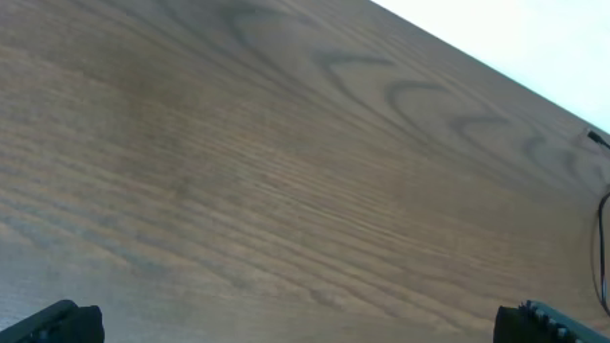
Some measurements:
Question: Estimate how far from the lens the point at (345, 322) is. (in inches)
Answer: 17.3 inches

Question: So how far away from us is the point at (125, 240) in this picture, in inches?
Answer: 14.1 inches

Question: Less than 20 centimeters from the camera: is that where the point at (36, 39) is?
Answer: No

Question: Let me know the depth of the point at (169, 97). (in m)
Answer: 0.392 meters

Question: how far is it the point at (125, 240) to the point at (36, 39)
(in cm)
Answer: 17.8 centimeters

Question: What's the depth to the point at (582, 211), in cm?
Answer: 64.8 centimeters

